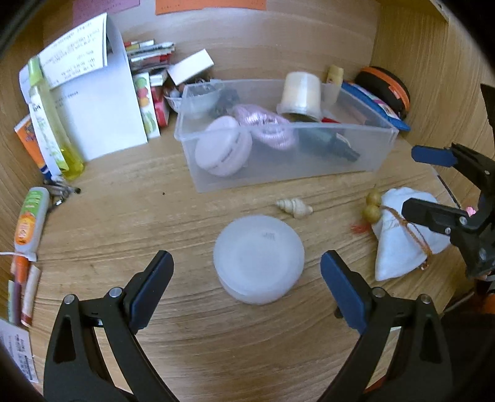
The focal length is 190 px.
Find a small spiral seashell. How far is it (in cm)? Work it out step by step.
Location: (294, 208)
Edge pixels: (281, 199), (309, 215)
Size in pixels = √((309 − 281)² + (215 − 199)²) = 32 px
Real size ≈ 3.2 cm
Distance from the camera = focal length × real size ÷ size in pixels = 190 × 3.2 ÷ 32 = 19.0 cm
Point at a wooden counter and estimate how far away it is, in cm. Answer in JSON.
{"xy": [130, 223], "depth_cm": 17.0}
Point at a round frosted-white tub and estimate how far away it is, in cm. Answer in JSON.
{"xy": [258, 258], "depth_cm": 12.3}
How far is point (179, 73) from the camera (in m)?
0.243
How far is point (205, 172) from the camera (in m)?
0.178
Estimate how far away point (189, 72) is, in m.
0.246
